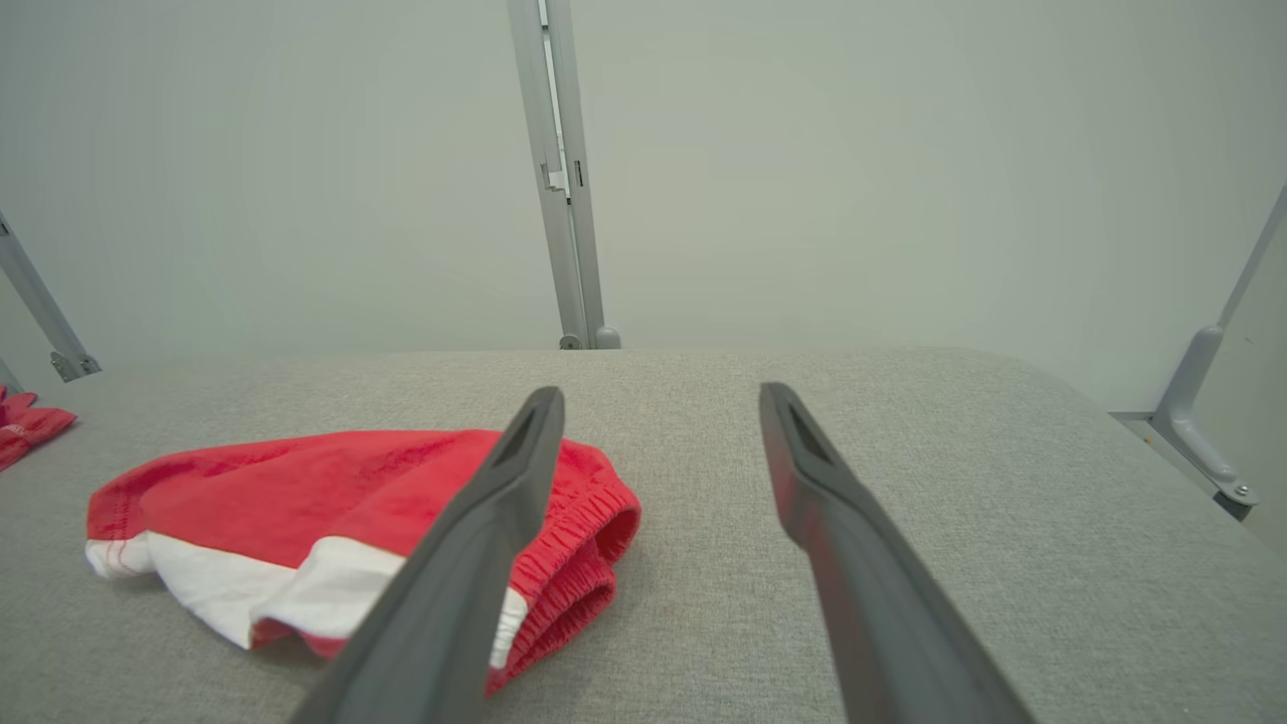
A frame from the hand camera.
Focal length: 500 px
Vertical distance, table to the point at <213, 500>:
46 millimetres
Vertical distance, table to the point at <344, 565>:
76 millimetres
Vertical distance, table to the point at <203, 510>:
44 millimetres
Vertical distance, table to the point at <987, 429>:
0 millimetres
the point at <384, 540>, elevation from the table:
77 millimetres
